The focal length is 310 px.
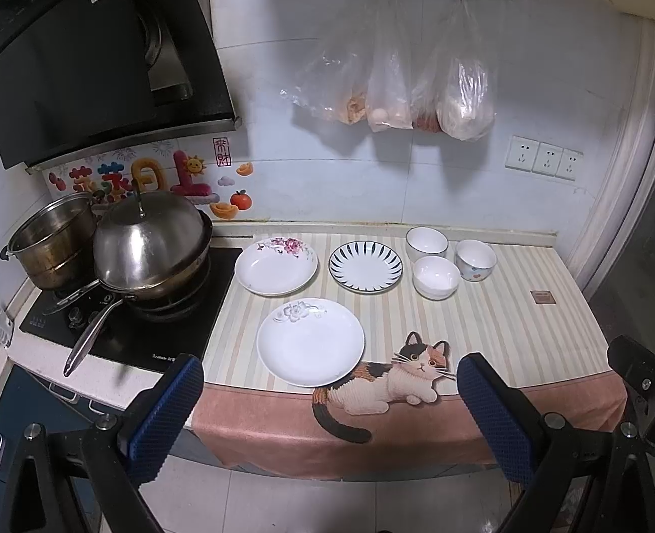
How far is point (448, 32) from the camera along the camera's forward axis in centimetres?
46.0

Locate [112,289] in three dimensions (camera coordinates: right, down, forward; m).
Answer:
(-0.442, 0.047, 0.522)

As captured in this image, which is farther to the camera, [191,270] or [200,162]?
[200,162]

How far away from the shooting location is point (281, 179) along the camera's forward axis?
775 mm

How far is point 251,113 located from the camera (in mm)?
651

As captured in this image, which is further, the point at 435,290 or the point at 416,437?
the point at 435,290

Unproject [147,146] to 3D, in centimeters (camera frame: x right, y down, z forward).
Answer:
(-49.9, -33.0, 70.2)

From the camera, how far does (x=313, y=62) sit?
19.48 inches

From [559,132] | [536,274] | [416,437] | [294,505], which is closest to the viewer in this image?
[416,437]

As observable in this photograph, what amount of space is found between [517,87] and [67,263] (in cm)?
121.0

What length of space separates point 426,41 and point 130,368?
930 millimetres

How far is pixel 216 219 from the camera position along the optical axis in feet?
2.85

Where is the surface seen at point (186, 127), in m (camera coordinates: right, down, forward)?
(-0.307, -0.302, 0.575)

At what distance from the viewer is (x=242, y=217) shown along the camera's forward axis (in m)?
0.86

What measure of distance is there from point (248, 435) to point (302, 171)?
61.0 centimetres

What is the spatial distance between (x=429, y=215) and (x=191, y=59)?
701 millimetres

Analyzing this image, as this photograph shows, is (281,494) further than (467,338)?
Yes

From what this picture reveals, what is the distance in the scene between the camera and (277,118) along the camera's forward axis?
660 mm

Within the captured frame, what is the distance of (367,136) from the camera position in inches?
26.75

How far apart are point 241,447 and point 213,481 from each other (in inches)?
31.13

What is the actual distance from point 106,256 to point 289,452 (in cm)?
52.4

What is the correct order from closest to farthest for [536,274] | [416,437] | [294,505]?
[416,437]
[536,274]
[294,505]

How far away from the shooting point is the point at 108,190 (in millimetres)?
799
